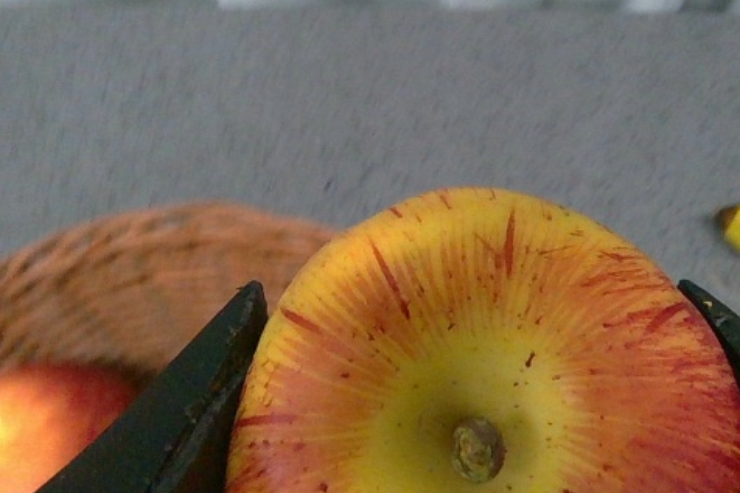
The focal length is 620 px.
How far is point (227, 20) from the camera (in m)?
0.365
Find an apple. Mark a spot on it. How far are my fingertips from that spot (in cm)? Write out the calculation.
Where the fingertips would meet: pixel (456, 294), depth ≈ 10.2 cm
Apple: pixel (488, 378), depth ≈ 7.2 cm
Forward = object depth - fingertip depth = 7.2 - 10.2 = -3.0 cm
Right of the fingertips ≈ 0.1 cm
Down from the fingertips ≈ 0.4 cm
Straight-line distance = √(forward² + right² + down²) = √((-3.0)² + 0.1² + 0.4²) = 3.0 cm
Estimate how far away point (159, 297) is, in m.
0.212
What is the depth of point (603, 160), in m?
0.316
